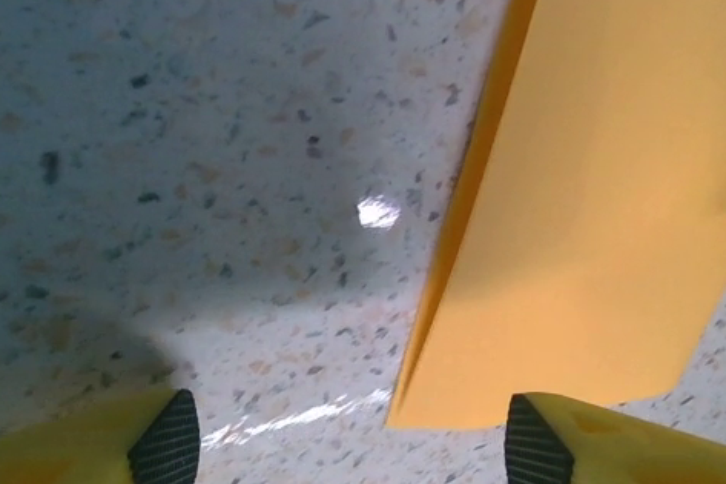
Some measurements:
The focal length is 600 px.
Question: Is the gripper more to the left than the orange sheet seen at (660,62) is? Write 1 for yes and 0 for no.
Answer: 1

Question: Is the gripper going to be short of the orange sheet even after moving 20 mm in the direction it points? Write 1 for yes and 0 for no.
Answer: 1

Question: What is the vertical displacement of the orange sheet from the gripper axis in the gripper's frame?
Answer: 45 mm up.

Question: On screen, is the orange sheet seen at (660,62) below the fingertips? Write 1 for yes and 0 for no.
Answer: 0.

